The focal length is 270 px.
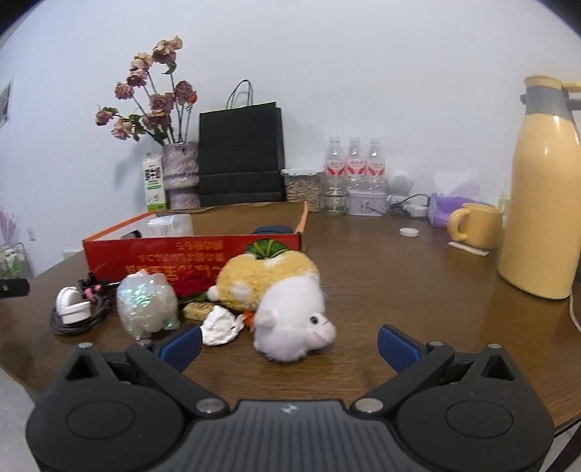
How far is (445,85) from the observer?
65.0 cm

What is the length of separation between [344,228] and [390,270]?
0.823 feet

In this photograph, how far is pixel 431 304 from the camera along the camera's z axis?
277mm

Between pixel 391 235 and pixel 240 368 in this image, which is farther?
pixel 391 235

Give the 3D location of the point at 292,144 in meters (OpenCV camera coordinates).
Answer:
(0.005, -0.376, 0.807)

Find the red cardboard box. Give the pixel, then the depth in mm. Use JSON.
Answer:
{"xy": [189, 254], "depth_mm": 313}

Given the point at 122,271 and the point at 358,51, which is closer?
the point at 122,271

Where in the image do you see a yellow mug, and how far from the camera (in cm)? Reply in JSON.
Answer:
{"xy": [475, 225], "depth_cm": 44.5}

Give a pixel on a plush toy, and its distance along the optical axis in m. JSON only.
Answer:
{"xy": [279, 294], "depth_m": 0.220}

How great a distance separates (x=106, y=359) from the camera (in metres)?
0.072

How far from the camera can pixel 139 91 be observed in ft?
2.545

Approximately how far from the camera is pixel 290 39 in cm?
66.9

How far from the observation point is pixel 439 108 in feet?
2.249

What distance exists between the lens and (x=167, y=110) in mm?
632

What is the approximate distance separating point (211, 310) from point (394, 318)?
7.07 inches

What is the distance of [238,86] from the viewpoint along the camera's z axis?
733 millimetres

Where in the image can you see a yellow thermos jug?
(540, 203)

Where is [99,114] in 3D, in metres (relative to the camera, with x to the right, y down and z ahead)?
(-0.631, -0.486, 0.619)

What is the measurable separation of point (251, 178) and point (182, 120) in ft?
1.050

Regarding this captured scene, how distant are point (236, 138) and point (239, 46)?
37.8cm

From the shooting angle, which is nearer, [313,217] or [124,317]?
[124,317]

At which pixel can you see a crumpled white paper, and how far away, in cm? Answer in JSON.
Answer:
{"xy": [220, 325], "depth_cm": 22.9}
